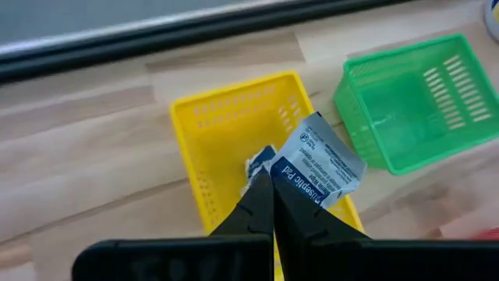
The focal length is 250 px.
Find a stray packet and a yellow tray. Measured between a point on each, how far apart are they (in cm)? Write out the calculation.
Stray packet: at (316, 163), depth ≈ 11.4 cm
Yellow tray: at (238, 118), depth ≈ 25.6 cm
Gap in the image plane ≈ 5.5 cm
Depth gap = 25.6 - 11.4 = 14.2 cm
Total distance = sqrt(gap in the image plane^2 + depth gap^2) = sqrt(5.5^2 + 14.2^2) = 15.2 cm
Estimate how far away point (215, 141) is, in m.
0.252
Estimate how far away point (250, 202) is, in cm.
7.9
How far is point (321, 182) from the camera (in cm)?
11.3
